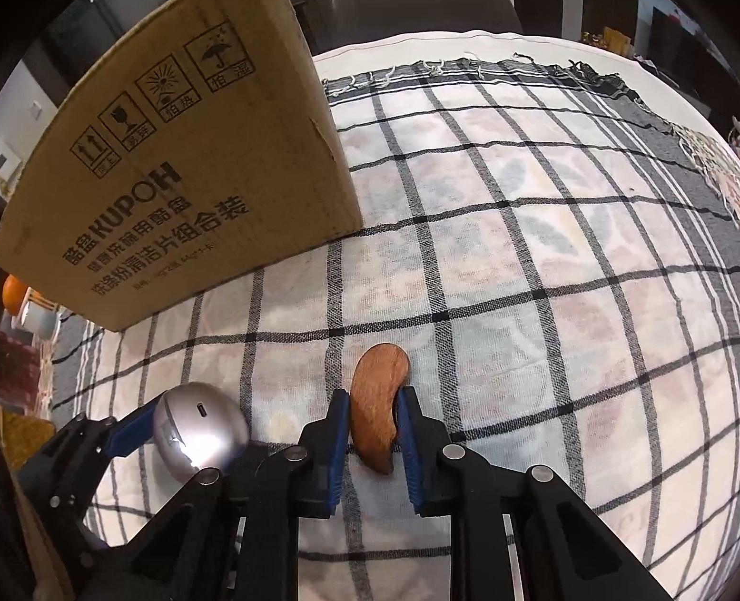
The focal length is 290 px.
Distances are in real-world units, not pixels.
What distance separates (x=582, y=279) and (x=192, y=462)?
0.213 m

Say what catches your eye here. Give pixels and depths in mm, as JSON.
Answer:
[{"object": "checked tablecloth", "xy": [533, 261], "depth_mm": 138}]

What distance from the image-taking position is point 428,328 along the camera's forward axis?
0.136 metres

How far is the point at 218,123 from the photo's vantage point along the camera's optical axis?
83 millimetres

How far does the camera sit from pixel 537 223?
0.147m

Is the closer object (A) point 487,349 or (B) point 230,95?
(B) point 230,95

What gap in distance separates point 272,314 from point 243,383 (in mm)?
42

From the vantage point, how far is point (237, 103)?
7.9 cm

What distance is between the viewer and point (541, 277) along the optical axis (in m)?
0.134

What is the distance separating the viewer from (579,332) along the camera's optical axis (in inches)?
4.64

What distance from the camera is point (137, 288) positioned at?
0.149m

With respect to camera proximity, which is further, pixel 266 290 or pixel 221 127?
pixel 266 290

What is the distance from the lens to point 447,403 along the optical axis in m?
0.120

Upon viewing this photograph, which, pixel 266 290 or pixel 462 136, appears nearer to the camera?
pixel 266 290

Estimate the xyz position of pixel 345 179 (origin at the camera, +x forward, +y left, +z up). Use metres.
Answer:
(0.132, 0.012, 0.058)

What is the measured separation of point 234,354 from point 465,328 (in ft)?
0.412

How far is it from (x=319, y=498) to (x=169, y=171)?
0.130 m

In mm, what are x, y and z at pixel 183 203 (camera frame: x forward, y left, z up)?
(110, 85, 46)
